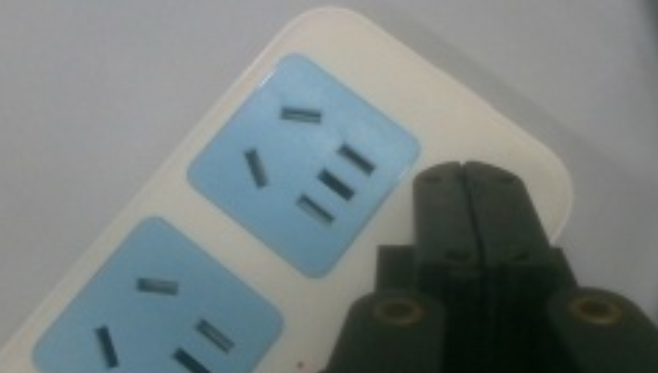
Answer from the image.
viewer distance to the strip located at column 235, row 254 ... 4.6 inches
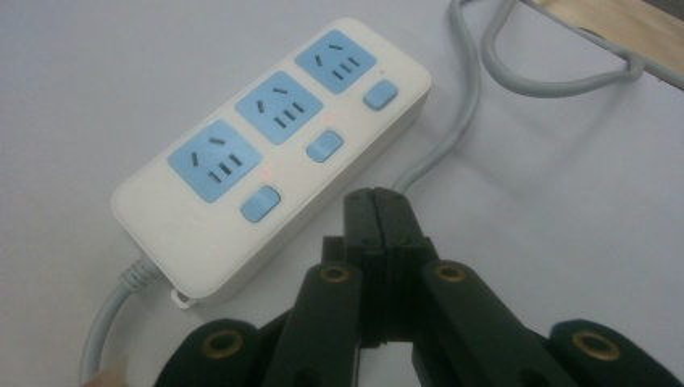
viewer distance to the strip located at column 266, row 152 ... 6.7 inches
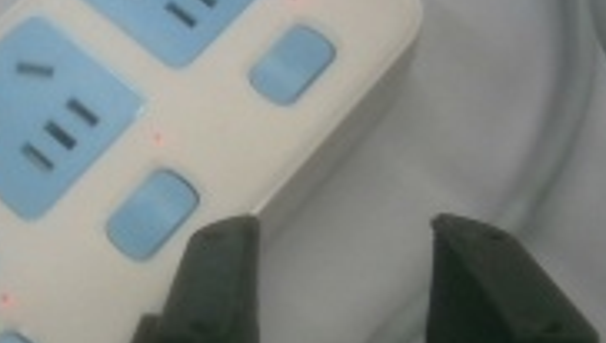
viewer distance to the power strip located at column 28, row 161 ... 5.5 inches
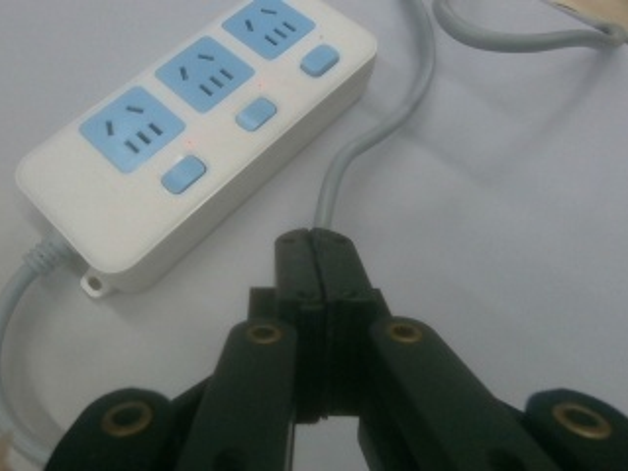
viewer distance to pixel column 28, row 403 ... 6.1 inches
